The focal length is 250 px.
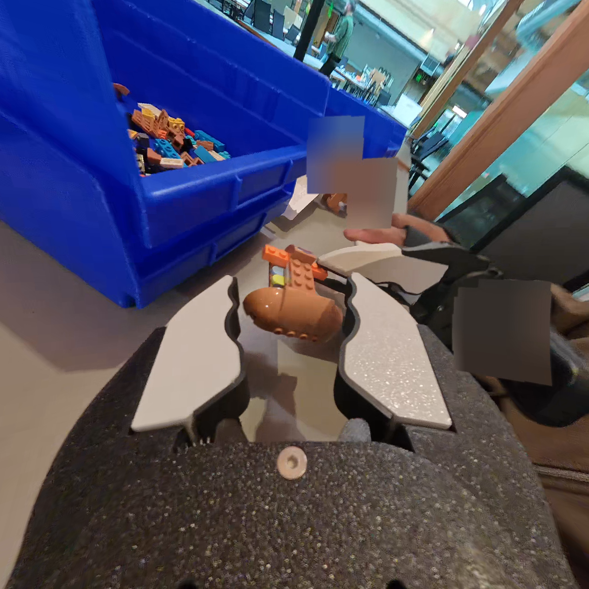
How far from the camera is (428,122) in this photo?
15.423ft

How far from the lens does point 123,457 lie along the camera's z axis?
5.4cm

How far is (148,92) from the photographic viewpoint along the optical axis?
0.27 metres

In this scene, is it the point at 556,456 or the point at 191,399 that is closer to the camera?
the point at 191,399

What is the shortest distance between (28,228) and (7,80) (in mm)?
96

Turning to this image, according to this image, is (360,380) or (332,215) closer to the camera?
(360,380)

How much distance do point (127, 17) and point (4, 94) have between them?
0.833 ft

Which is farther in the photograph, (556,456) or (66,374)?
(556,456)

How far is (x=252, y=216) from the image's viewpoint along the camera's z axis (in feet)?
0.70

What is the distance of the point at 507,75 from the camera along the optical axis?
4.56 m

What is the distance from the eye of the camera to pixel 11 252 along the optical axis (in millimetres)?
156

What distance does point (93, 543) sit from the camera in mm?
40

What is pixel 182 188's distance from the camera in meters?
0.11

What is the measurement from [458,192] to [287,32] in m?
5.76

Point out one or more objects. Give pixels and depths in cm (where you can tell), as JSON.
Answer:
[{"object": "table", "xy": [63, 344], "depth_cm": 14.0}, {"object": "loose bricks", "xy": [172, 143]}, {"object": "blue bin", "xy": [191, 197], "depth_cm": 11.5}]

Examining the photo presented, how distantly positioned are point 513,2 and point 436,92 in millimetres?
1325

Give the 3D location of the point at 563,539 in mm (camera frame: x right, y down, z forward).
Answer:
(190, 172, 174)

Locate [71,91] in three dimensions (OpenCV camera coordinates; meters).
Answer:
(-0.069, -0.063, 0.076)
